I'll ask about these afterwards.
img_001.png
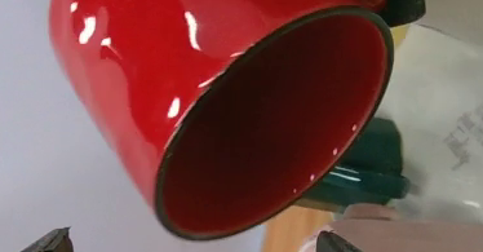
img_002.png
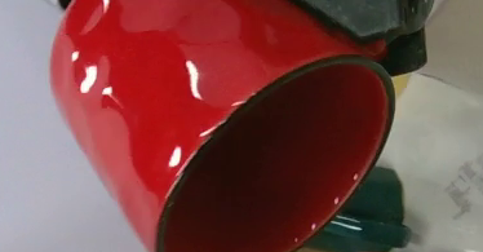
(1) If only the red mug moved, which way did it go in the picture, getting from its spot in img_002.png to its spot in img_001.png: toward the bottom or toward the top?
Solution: toward the top
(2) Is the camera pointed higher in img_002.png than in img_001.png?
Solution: yes
